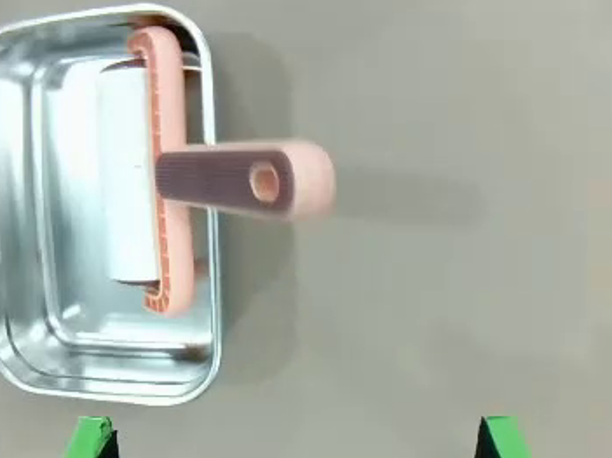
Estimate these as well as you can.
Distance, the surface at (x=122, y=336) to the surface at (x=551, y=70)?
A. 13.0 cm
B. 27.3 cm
B. 27.3 cm
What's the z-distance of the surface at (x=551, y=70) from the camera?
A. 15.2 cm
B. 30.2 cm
B. 30.2 cm
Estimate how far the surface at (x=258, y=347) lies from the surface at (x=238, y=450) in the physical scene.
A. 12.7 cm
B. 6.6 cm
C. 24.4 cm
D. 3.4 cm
B. 6.6 cm
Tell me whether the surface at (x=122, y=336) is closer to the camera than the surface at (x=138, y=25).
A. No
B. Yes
A. No
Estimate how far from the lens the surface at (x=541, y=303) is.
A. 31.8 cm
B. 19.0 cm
A. 31.8 cm
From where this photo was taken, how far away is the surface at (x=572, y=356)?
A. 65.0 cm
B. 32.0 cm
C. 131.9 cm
B. 32.0 cm
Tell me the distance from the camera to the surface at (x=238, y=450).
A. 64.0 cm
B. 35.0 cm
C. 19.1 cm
B. 35.0 cm
